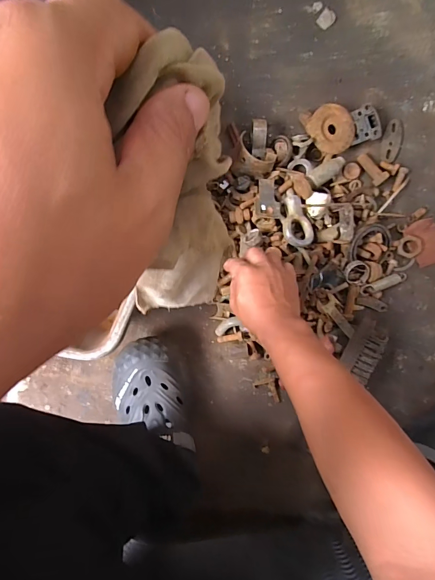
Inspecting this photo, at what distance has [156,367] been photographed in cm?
50.2

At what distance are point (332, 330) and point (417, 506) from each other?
340 mm

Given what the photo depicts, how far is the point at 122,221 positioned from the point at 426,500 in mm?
263

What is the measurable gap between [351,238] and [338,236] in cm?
2.0

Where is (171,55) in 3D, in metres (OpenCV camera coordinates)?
(-0.016, -0.080, 0.119)

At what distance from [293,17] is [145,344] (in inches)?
20.97

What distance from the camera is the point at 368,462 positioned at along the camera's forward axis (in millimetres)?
257

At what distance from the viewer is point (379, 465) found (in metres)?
0.252

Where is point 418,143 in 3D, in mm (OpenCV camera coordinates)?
(309, -226, 537)

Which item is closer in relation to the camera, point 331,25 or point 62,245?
point 62,245

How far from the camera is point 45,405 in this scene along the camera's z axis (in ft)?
1.812

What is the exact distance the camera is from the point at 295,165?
21.00 inches

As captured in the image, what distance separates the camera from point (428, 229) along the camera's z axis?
53.8cm

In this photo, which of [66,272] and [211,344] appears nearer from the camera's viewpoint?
[66,272]

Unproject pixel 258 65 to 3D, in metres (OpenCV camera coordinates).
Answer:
(0.062, -0.340, 0.529)

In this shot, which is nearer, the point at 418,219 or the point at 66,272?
the point at 66,272

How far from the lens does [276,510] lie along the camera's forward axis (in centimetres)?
54.2

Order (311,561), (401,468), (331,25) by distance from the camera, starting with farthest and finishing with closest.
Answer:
(331,25) → (311,561) → (401,468)

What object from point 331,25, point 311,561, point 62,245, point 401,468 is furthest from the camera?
point 331,25

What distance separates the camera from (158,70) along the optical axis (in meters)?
0.118

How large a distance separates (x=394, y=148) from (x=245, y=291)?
1.153ft

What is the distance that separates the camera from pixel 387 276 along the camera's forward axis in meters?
0.551

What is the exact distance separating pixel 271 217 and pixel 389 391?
33.7cm
